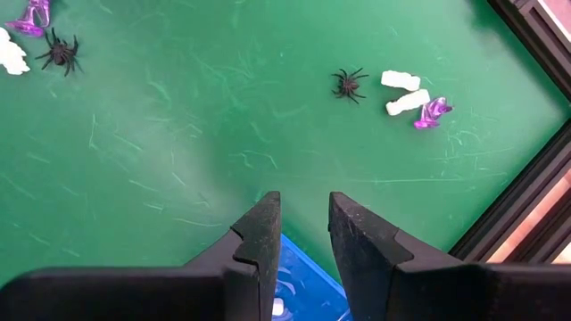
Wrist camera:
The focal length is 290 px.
If a visual-servo error is the small white trinket @ (417, 98)'s pixel position minus the small black spider @ (62, 53)'s, does the x part of that error point left or right?
right

If the image were rotated 180 degrees, which side would the small black spider @ (62, 53) be on, left or right?
right

